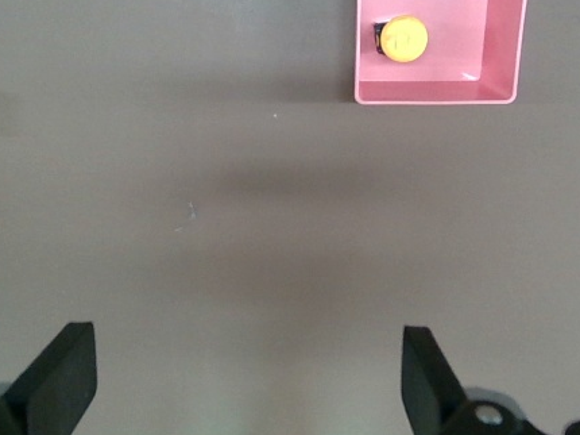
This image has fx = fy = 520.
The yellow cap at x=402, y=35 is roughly 39 mm across.
